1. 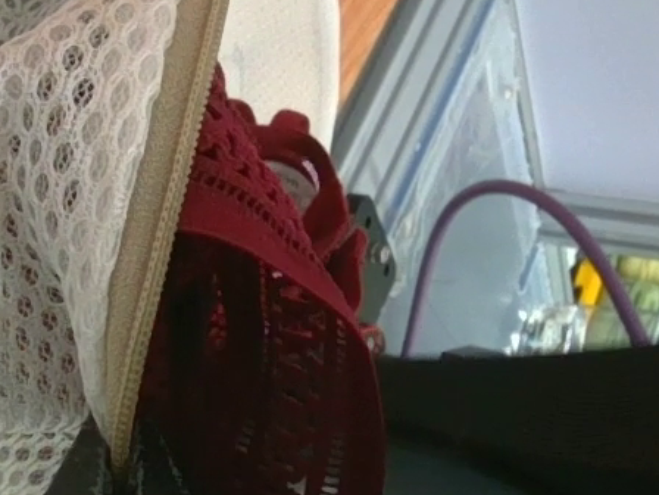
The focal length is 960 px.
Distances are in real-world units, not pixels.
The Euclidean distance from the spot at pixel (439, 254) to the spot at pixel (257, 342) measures 47cm.
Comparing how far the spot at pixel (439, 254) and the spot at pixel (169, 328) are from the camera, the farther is the spot at pixel (439, 254).
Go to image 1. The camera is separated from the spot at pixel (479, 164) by 63cm.
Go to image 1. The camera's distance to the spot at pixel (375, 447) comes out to 14cm.
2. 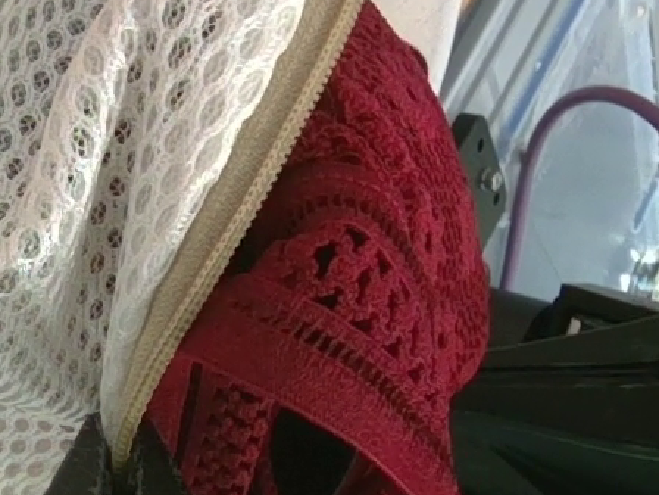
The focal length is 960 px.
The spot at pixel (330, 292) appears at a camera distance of 13cm.
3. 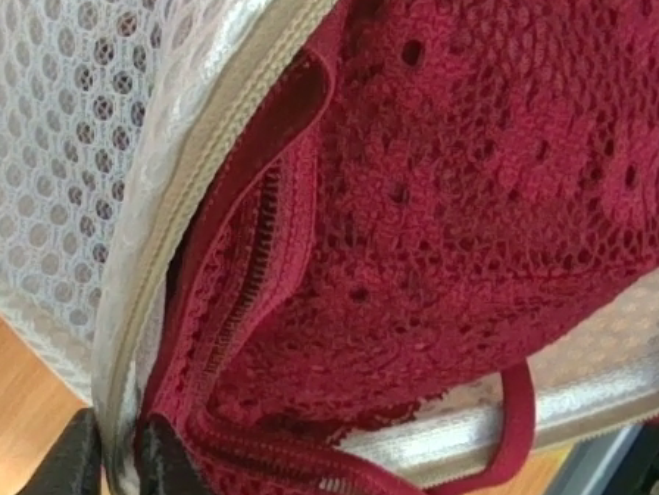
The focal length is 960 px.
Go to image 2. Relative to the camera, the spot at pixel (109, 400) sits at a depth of 11cm.
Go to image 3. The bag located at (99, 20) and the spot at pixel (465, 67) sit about 6cm from each other.
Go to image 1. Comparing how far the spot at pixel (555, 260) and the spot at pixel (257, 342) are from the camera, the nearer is the spot at pixel (257, 342).
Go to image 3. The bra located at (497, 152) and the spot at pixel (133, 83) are 7cm apart.
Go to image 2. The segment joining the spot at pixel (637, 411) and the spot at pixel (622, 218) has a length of 53cm.
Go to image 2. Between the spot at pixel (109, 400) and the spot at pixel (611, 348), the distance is 13cm.
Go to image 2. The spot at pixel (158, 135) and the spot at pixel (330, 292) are 4cm apart.
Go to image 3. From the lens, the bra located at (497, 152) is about 16cm away.
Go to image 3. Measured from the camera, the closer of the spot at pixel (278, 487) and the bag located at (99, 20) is the bag located at (99, 20).
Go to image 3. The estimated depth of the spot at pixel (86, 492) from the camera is 10cm.
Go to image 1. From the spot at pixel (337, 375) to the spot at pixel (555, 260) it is 70cm.
